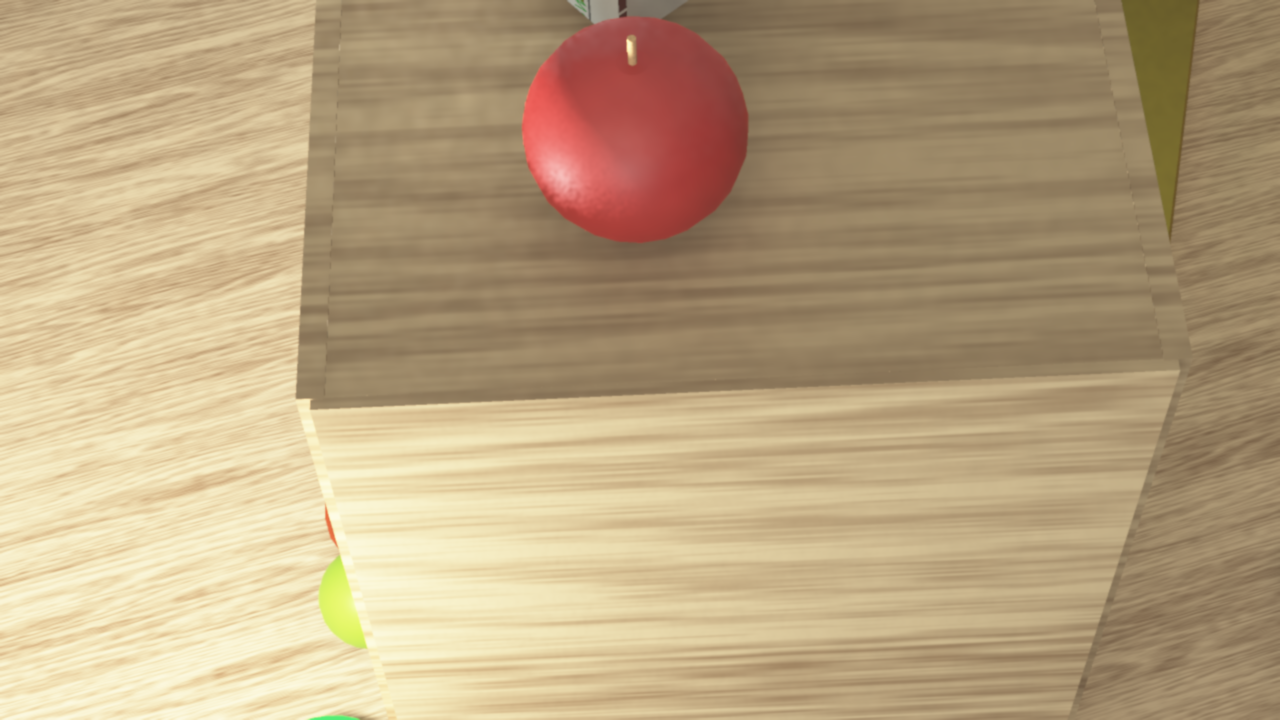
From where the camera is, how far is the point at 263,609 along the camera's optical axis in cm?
143.1

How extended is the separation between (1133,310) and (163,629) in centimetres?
89.5

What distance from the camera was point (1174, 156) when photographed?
1.589 meters

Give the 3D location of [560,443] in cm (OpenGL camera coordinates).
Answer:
(-2.4, -2.5, -67.8)

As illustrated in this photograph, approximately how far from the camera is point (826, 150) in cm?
70.3

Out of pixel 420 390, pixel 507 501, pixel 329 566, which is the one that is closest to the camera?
pixel 420 390

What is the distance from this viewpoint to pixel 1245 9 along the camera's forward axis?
167.6 centimetres

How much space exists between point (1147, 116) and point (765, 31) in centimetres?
93.7

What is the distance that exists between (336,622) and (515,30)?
71.2 cm

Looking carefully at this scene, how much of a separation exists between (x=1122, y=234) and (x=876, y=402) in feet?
0.303

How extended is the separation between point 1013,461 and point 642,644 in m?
0.165

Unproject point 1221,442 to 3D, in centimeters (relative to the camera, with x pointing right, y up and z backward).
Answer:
(37.7, -5.3, -147.8)

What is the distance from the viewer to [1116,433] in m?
0.686

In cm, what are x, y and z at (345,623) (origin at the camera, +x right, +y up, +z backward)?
(-17.7, -15.9, -137.5)

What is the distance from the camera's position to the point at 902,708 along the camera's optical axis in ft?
2.788

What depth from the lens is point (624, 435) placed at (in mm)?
676

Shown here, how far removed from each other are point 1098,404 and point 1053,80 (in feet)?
0.362

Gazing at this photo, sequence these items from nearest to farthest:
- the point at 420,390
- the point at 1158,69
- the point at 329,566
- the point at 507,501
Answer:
1. the point at 420,390
2. the point at 507,501
3. the point at 329,566
4. the point at 1158,69

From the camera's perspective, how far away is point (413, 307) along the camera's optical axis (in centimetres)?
67.6

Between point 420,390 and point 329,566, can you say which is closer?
point 420,390

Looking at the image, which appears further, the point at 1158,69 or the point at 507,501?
the point at 1158,69

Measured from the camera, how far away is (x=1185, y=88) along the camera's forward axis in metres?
1.622
